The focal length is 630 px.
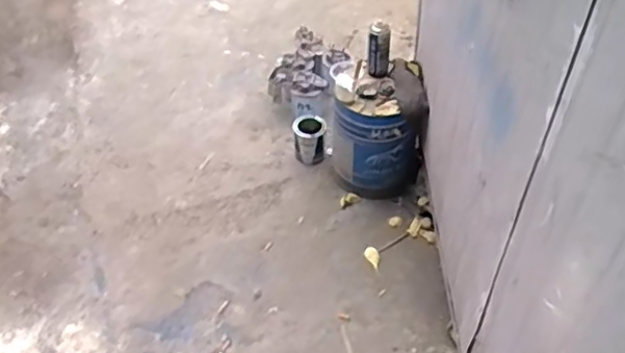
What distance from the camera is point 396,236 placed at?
1977mm

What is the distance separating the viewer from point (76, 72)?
8.140ft

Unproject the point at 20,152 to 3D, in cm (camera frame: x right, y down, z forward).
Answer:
(-96.8, -8.0, 215.4)

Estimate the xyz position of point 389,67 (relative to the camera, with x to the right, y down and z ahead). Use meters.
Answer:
(0.245, -0.348, 1.992)

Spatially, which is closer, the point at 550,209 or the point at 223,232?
the point at 550,209

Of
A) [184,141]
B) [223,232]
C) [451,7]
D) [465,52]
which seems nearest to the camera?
[465,52]

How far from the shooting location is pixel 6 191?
2.060m

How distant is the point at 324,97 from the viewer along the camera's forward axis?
7.293 ft

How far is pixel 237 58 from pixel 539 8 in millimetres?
1802

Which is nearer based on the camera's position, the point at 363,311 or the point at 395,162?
the point at 363,311

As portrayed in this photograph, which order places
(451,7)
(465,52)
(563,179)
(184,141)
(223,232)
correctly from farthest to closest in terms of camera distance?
(184,141), (223,232), (451,7), (465,52), (563,179)

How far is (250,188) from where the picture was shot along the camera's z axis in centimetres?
212.9

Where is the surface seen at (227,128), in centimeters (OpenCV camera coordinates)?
(-30.6, -17.3, 229.2)

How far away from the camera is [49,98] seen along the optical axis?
7.818 ft

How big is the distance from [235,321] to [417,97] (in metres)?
0.817

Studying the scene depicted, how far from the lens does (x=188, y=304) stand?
1808 mm

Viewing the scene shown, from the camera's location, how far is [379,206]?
206.5cm

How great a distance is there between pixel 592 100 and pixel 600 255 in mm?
194

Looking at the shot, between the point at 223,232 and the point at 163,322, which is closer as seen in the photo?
the point at 163,322

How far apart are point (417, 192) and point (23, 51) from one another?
1645mm

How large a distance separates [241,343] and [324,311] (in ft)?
0.799

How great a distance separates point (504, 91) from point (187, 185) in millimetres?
1263

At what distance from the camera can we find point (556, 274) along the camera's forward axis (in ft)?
2.939
